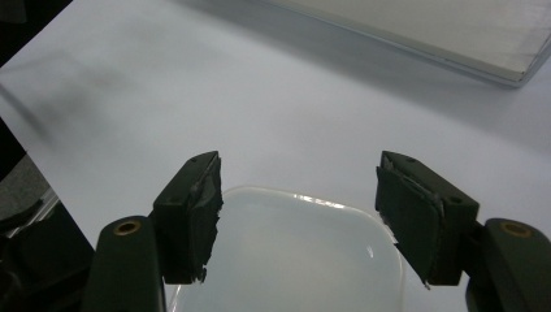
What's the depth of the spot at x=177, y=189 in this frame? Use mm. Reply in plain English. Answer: 76mm.
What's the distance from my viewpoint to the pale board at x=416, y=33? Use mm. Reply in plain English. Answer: That's 233mm.
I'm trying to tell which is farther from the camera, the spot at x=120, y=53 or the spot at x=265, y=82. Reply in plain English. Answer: My answer is the spot at x=120, y=53.
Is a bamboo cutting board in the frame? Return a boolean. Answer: False
